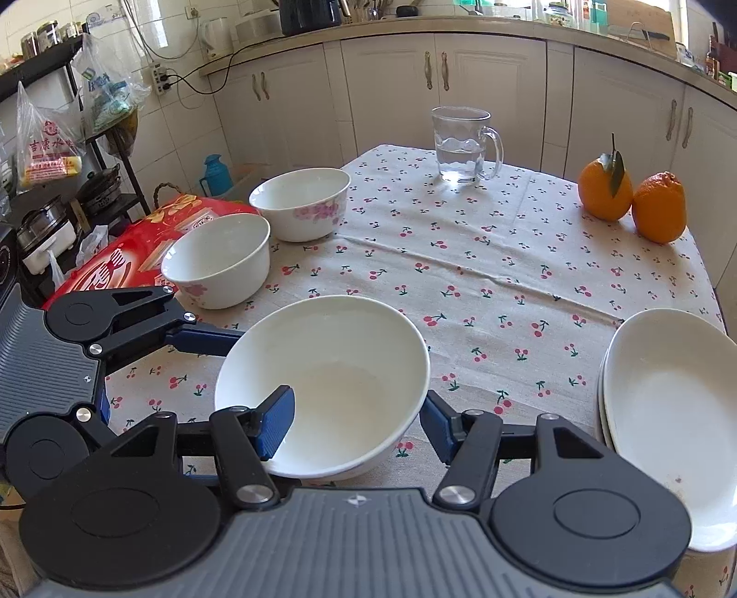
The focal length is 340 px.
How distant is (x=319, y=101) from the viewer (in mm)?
1231

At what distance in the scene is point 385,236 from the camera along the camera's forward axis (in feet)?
1.164

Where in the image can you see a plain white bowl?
(323, 382)

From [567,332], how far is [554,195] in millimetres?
257

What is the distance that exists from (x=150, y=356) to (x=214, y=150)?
1757 millimetres

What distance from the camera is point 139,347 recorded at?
6.08 inches

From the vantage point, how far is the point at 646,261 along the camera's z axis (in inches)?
11.18

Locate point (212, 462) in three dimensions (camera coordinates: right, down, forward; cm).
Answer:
(-9.5, 9.7, 19.8)

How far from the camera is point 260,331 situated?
17.7 centimetres

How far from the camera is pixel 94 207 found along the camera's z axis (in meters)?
1.026

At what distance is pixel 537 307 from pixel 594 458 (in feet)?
0.719

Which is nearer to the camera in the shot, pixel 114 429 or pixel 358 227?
pixel 114 429

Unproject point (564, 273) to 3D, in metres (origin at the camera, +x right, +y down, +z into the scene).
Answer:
(0.199, -0.040, 0.284)

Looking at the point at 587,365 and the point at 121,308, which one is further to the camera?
the point at 587,365

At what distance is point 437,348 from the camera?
0.244 metres

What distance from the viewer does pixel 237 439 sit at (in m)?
0.078

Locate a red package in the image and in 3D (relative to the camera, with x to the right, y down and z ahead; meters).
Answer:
(134, 249), at (-0.381, -0.114, 0.491)

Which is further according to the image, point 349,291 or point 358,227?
point 358,227

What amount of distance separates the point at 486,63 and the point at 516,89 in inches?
5.07
